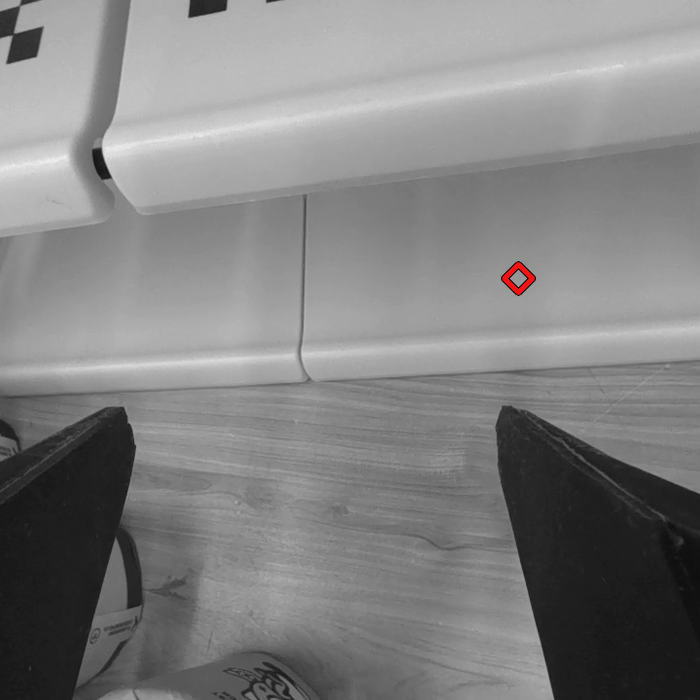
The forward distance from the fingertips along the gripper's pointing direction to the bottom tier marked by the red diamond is 16.9 centimetres.
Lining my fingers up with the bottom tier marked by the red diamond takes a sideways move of 11.3 centimetres right.
